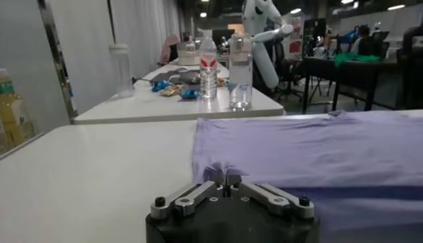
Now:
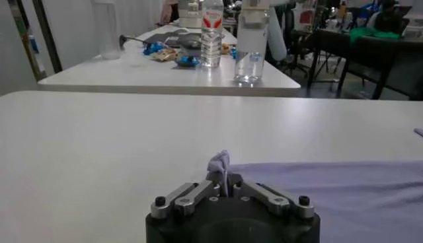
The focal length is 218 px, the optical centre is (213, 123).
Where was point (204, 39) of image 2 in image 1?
[202, 76]
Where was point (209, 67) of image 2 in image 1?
[208, 97]
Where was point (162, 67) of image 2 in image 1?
[169, 101]
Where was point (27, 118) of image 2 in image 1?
[74, 144]
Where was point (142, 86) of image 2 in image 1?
[155, 116]
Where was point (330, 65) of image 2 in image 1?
[323, 88]
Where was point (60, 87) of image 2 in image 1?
[90, 121]
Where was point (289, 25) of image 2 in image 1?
[279, 55]
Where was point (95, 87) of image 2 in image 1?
[118, 119]
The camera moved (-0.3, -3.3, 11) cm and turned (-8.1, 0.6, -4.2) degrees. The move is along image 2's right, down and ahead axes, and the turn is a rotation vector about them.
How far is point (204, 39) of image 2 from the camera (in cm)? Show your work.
Match in image 1: (202, 76)
Lens distortion: small
Without the rotation = (202, 76) rotated by (8.1, -0.6, 4.2) degrees = (204, 42)
Shift in y = 42 − 39 = 3 px, too small to triangulate
Depth ≈ 62.0 cm
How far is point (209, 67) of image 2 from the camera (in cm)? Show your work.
Match in image 1: (208, 97)
Lens distortion: small
Without the rotation = (208, 97) rotated by (8.1, -0.6, 4.2) degrees = (209, 65)
Shift in y = 65 − 67 = -2 px, too small to triangulate
Depth ≈ 64.3 cm
